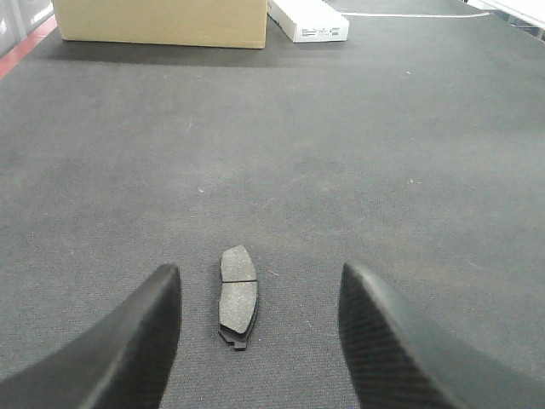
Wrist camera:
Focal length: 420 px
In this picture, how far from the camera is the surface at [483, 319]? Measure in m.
I'd estimate 0.389 metres.
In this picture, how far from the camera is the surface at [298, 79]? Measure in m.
I'd estimate 0.842 metres.
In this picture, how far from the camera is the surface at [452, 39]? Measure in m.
I'd estimate 1.110 metres.
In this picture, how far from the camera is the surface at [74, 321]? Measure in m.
I'd estimate 0.366 metres.
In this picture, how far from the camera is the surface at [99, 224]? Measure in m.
I'd estimate 0.468 metres.
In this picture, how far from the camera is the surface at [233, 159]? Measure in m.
I'd estimate 0.589 metres.
